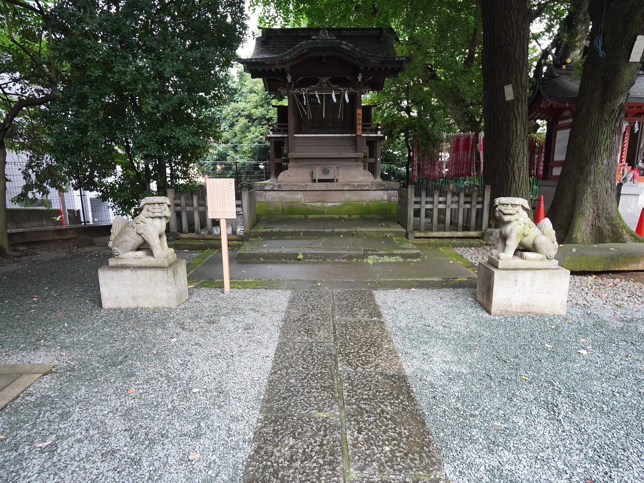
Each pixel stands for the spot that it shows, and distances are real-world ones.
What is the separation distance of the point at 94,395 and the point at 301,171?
785 centimetres

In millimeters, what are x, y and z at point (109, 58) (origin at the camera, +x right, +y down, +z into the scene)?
(-3528, -3034, 5981)

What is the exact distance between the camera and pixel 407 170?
15978 mm

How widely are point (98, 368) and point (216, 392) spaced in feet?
3.46

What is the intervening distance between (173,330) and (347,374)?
1.82 meters

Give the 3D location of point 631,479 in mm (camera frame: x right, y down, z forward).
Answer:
(1552, 1193, 1783)

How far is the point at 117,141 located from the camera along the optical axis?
699 centimetres

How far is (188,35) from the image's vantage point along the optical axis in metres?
6.66

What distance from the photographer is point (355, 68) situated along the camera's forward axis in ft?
31.1

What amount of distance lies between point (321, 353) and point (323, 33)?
891 cm

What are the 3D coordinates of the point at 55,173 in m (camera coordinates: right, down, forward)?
(-6.22, -1.60, 8.42)

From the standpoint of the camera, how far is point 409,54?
13389mm

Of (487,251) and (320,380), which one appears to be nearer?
(320,380)

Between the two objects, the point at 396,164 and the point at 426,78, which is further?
the point at 396,164

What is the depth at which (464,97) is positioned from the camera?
13.0 metres

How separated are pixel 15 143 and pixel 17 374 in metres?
7.92

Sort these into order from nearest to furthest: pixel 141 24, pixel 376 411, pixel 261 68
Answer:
pixel 376 411
pixel 141 24
pixel 261 68

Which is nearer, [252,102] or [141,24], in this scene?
[141,24]

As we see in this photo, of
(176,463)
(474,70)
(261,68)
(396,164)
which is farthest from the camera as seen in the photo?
(396,164)

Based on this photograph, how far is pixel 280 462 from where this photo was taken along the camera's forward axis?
191cm

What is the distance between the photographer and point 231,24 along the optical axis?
7.07m

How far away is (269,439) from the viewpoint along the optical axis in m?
2.07

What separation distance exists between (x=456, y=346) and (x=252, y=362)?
1.75 meters
